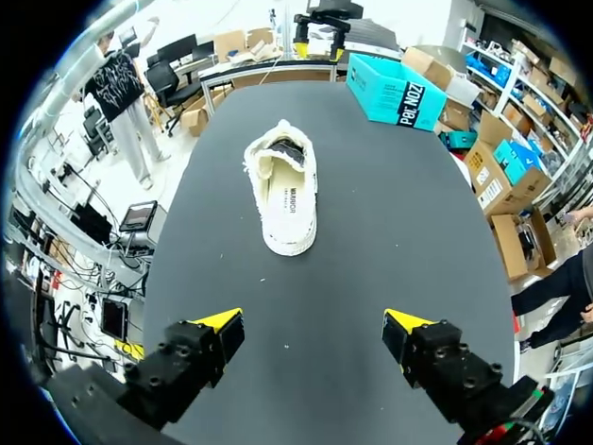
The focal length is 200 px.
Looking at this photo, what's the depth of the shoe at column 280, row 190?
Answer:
Around 316 mm.
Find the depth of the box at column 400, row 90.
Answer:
It's roughly 374 mm from the lens.
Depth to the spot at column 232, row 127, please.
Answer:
Roughly 479 mm.
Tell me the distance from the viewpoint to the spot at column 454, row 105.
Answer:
Close to 1189 mm.
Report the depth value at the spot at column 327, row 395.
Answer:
The depth is 176 mm.
